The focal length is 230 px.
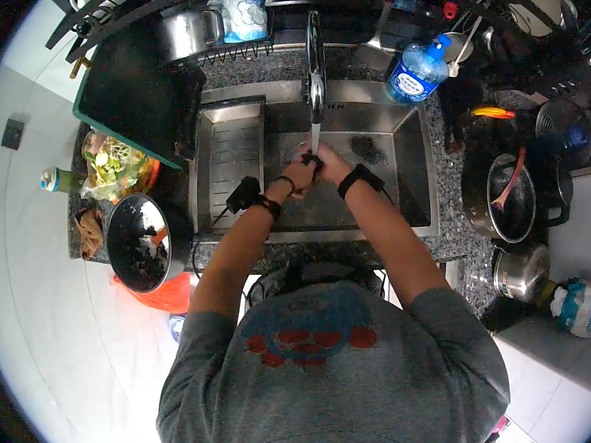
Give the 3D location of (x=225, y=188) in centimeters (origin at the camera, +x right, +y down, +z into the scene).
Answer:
(-19.4, -9.1, 61.3)

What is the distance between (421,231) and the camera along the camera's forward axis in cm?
54.4

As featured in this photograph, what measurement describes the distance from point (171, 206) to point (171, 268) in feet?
0.523

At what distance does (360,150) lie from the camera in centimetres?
72.2

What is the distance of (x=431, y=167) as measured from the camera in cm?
53.5

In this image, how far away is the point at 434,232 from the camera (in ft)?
1.752

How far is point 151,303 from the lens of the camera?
2.742 ft

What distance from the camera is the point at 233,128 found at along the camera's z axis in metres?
0.613

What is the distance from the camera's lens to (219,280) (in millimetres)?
282

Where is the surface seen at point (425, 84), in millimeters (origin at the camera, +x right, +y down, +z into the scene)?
(305, -330, 413)

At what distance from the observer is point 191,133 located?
1.859 feet

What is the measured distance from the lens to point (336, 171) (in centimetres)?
46.9

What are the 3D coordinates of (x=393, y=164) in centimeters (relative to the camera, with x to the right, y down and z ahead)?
(32.5, -19.2, 70.3)
